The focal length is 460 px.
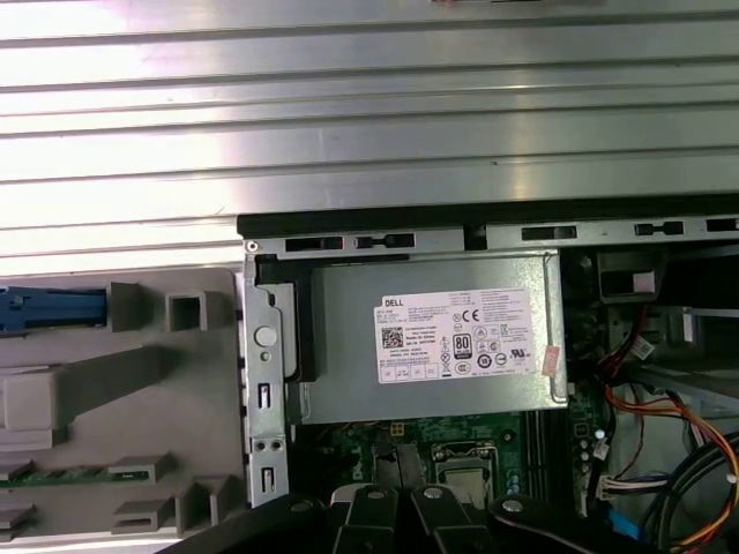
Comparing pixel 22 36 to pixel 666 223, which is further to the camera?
pixel 22 36

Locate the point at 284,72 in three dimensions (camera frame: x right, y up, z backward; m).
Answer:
(-0.072, 0.178, -0.385)

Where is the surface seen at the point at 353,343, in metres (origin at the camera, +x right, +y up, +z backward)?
(-0.008, -0.029, -0.221)

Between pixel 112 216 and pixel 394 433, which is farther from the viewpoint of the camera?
pixel 112 216

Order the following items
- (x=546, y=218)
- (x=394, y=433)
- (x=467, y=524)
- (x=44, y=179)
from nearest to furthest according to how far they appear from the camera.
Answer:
(x=467, y=524)
(x=546, y=218)
(x=394, y=433)
(x=44, y=179)

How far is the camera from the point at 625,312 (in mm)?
357

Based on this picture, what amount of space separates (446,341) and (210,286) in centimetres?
22.6

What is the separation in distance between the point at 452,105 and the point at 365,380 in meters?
0.269

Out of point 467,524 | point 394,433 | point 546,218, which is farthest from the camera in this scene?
point 394,433

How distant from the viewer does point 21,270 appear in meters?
0.376

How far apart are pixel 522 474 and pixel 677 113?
13.19 inches

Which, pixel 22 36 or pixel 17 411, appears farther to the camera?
pixel 22 36

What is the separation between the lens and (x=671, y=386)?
304 mm

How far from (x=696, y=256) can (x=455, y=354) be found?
178 millimetres

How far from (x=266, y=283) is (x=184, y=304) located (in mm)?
166

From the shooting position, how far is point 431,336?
223mm

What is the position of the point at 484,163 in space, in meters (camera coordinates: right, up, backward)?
(0.097, 0.101, -0.387)

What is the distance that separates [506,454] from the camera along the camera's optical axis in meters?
0.360

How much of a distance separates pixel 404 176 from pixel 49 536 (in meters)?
0.411

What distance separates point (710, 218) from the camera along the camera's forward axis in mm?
218

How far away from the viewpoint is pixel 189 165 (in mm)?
381

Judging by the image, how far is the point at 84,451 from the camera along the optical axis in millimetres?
364

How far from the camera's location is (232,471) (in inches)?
14.45
